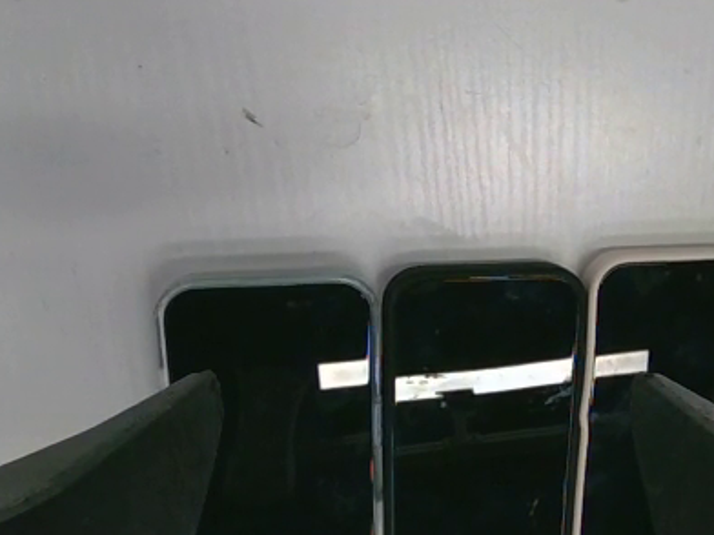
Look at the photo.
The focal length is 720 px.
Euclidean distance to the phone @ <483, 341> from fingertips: 113 millimeters.
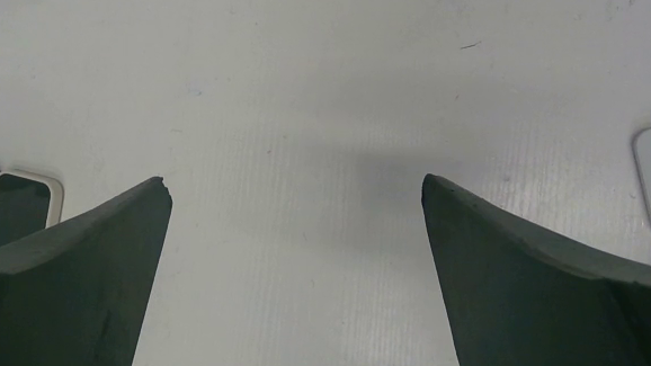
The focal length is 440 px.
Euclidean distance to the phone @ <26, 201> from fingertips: 350 millimeters.
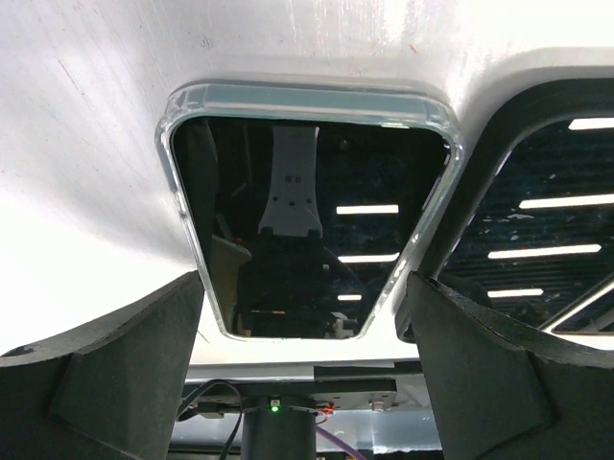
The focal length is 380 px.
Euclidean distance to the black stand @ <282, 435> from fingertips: 203 millimeters.
